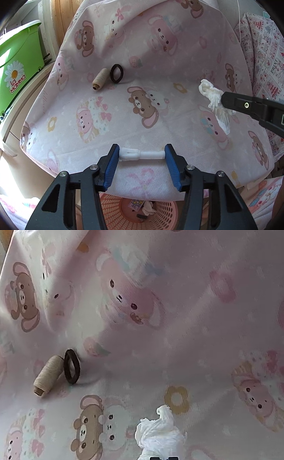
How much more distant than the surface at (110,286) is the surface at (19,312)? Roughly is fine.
10 cm
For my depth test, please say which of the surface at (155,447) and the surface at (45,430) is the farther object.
The surface at (45,430)
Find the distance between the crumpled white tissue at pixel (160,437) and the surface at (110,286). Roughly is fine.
14 cm
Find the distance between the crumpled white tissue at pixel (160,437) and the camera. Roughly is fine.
13 cm
